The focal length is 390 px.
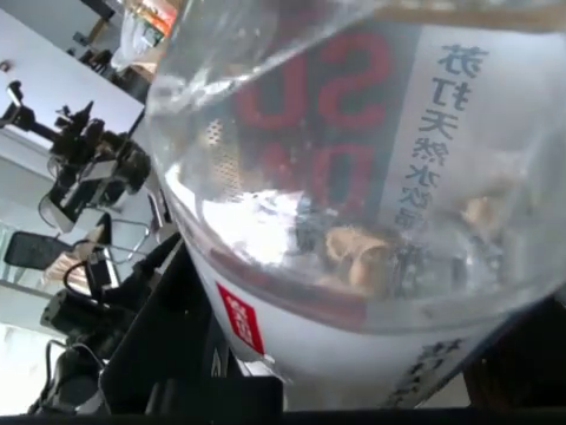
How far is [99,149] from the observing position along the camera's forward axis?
156.7cm

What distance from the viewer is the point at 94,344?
565mm

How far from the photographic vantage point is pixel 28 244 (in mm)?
2532

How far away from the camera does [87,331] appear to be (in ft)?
1.875

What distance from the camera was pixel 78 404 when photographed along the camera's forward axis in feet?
1.782

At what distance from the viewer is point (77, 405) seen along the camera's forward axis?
54.2cm

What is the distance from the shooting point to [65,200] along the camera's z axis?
1447 millimetres
